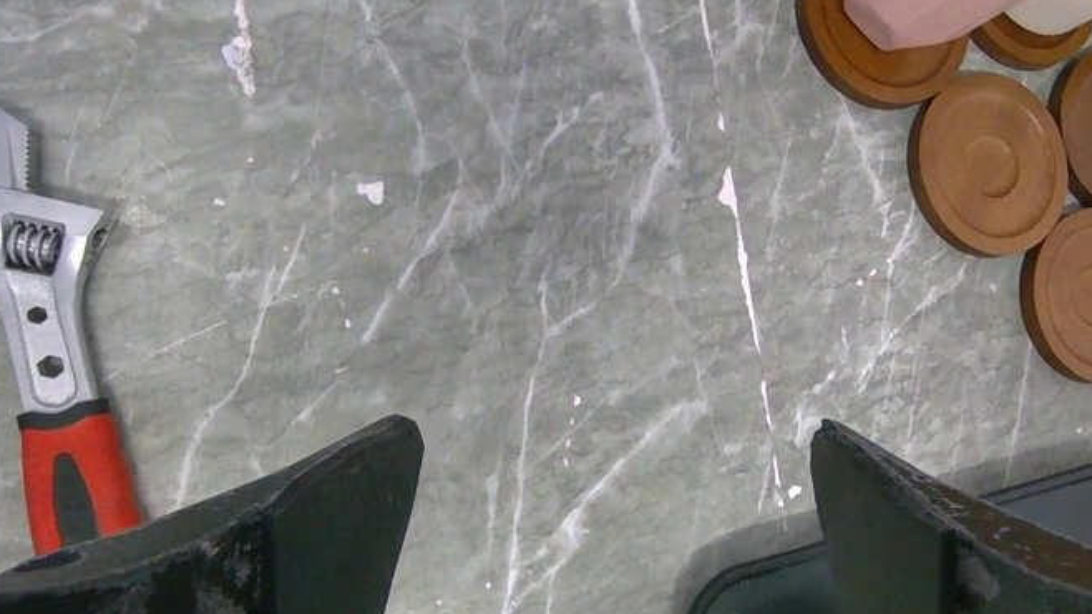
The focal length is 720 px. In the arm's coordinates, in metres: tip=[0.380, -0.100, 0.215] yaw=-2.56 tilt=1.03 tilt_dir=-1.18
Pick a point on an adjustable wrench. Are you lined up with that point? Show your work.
Adjustable wrench: at (24, 238)
Where the gripper would land if lowered straight down: (499, 426)
Gap right in the picture ≈ -0.189 m
Gap up in the picture ≈ 0.069 m
Picture right, in the arm's axes = (cos(yaw), sin(yaw)) = (cos(-2.56), sin(-2.56)) = (-0.836, -0.549)
Picture up, in the arm's axes = (-sin(yaw), cos(yaw)) = (0.549, -0.836)
Move = gap right · picture right + gap up · picture up = -0.189 · (-0.836, -0.549) + 0.069 · (0.549, -0.836) = (0.196, 0.046) m
Target = tip + move = (0.380, -0.100) + (0.196, 0.046) = (0.576, -0.054) m
Length of the move = √(0.196² + 0.046²) = 0.201 m
Lined up (within 0.02 m)? 0.201 ≥ 0.02, so no
